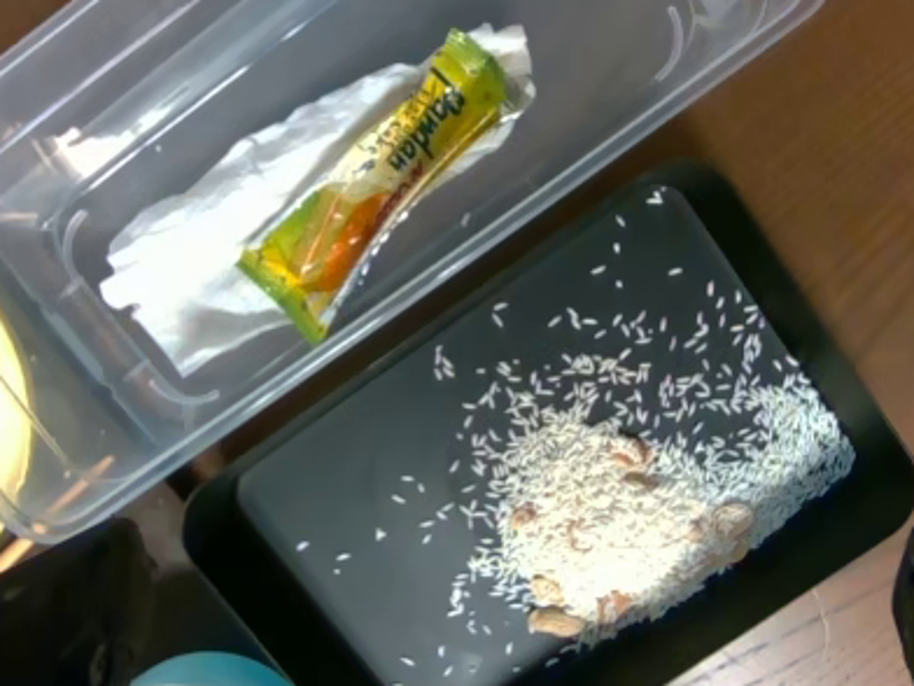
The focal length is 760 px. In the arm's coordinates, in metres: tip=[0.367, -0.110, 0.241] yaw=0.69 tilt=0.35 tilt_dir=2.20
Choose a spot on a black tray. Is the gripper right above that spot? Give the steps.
Black tray: pixel (341, 621)
Where the gripper would land: (505, 344)
Error right in the picture ≈ -0.077 m
Error up in the picture ≈ -0.135 m
Picture right, in the arm's axes = (cos(yaw), sin(yaw)) = (cos(0.69), sin(0.69)) = (0.771, 0.637)
Picture up, in the arm's axes = (-sin(yaw), cos(yaw)) = (-0.637, 0.771)
Move = error right × picture right + error up × picture up = -0.077 × (0.771, 0.637) + (-0.135) × (-0.637, 0.771) = (0.027, -0.153) m
Goal = tip + move = (0.367, -0.110) + (0.027, -0.153) = (0.394, -0.263) m
Distance to move = √(0.027² + (-0.153)²) = 0.155 m
Lined up (within 0.02 m)? 0.155 ≥ 0.02, so no
